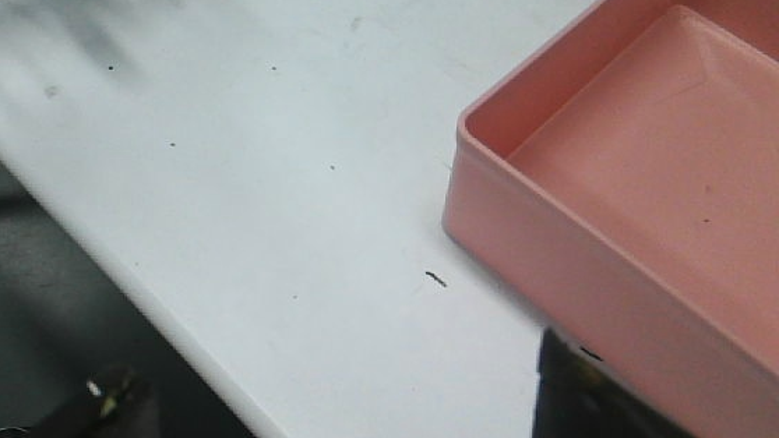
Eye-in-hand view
[request] For alignment with the pink bin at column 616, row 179, what lateral step should the arm take?
[A] right: 185 millimeters [B] left: 185 millimeters
[reply] [A] right: 185 millimeters
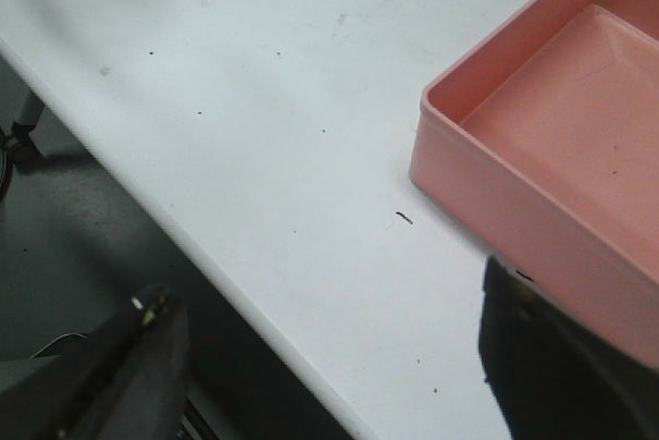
[request] For alignment with the pink bin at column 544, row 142, what lateral step should the arm take?
[A] right: 185 millimeters [B] left: 185 millimeters
[reply] [A] right: 185 millimeters
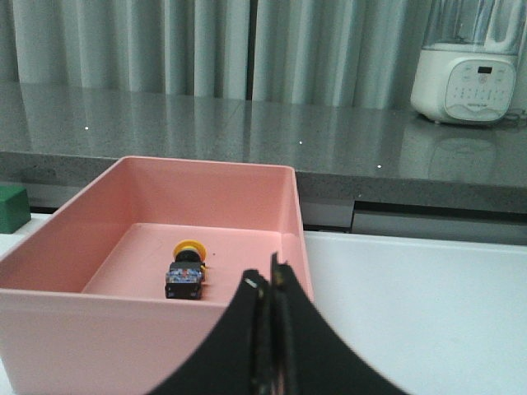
[request] For alignment with the pink bin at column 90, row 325, what lateral step should the arm take?
[A] right: 124 millimeters [B] left: 124 millimeters
[reply] [B] left: 124 millimeters
